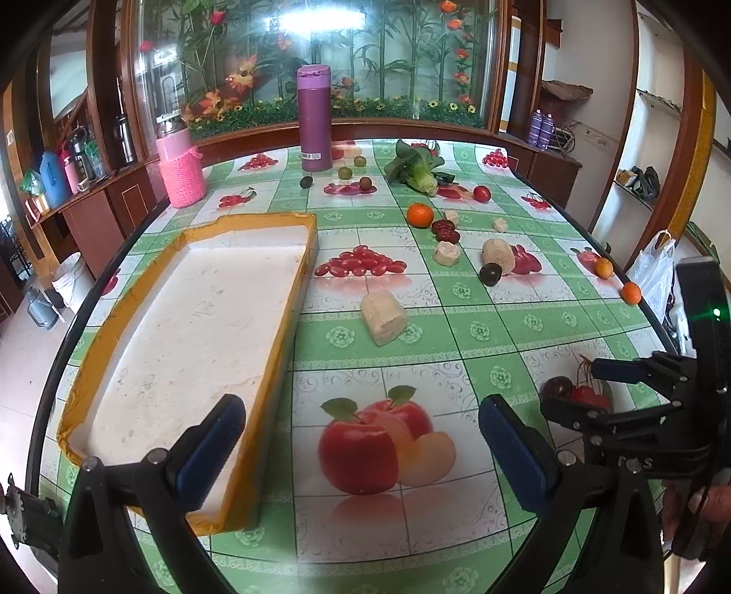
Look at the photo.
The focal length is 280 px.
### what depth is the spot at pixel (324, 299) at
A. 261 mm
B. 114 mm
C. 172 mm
A.

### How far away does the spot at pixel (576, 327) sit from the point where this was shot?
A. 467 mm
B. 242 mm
B.

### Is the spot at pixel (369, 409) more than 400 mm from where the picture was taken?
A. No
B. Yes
A.

